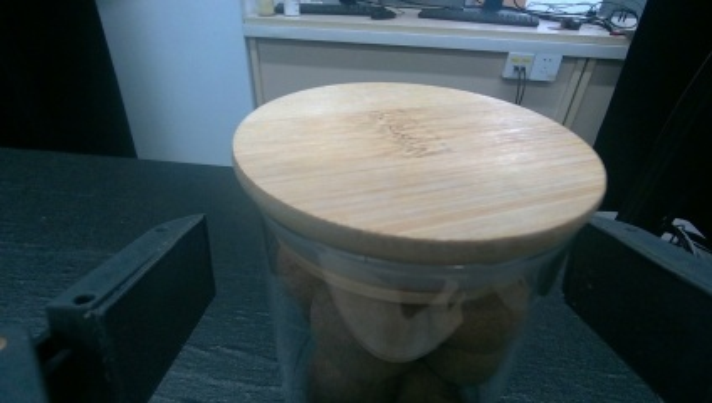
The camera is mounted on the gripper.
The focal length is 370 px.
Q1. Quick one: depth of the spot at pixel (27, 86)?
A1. 122.4 cm

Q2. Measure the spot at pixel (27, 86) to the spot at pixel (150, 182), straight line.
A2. 143.5 cm

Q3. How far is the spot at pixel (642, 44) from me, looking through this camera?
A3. 97.9 cm

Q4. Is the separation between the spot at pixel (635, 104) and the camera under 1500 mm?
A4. Yes

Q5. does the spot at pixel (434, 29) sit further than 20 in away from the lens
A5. Yes

